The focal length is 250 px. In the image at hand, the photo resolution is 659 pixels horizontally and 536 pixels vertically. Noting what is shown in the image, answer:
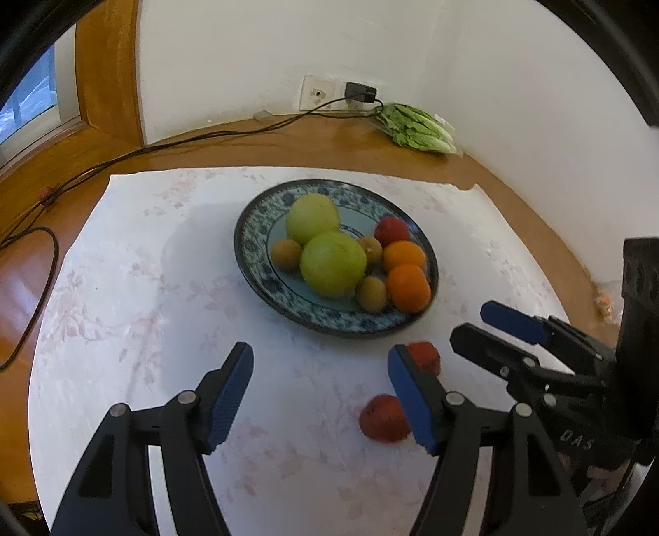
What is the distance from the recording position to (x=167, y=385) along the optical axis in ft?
0.416

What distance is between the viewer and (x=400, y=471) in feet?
0.395

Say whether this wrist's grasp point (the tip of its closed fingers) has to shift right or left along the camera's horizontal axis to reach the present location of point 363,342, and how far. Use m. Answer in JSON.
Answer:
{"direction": "right", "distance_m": 0.032}

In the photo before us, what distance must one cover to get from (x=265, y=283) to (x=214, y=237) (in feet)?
0.242

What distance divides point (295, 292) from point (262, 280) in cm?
2.5

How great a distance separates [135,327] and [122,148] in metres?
0.338

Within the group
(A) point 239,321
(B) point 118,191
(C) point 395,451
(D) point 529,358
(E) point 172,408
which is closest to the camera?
(E) point 172,408

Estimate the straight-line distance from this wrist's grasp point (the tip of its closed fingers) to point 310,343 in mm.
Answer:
36

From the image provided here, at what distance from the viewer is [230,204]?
9.35 inches

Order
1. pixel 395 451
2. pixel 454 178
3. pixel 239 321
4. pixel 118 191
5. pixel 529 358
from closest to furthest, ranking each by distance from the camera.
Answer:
pixel 529 358 → pixel 395 451 → pixel 239 321 → pixel 118 191 → pixel 454 178

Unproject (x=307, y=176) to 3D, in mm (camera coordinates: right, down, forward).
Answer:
(-14, -131, 297)

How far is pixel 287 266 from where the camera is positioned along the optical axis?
0.598ft

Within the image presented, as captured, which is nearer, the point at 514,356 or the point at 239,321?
the point at 514,356

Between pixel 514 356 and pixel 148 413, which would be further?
pixel 514 356

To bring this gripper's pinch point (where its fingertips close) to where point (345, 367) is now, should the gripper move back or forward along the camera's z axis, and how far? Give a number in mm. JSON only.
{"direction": "forward", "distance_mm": 29}

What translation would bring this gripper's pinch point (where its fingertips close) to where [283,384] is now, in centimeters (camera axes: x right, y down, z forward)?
(-2.1, 2.8, 1.5)

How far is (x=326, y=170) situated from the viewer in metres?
0.317

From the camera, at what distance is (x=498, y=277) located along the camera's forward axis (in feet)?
0.810

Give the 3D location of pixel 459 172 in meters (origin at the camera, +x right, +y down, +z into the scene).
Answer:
(0.302, -0.233, 0.444)

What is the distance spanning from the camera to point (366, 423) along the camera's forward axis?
0.404ft

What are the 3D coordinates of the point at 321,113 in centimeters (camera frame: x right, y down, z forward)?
(0.8, -38.3, 48.5)

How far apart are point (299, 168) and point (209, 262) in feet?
0.621

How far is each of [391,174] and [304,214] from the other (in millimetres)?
245

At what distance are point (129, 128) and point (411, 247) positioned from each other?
438 millimetres

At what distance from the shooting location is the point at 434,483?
4.1 cm

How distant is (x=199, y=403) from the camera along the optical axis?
0.229 feet

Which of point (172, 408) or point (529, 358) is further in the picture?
point (529, 358)
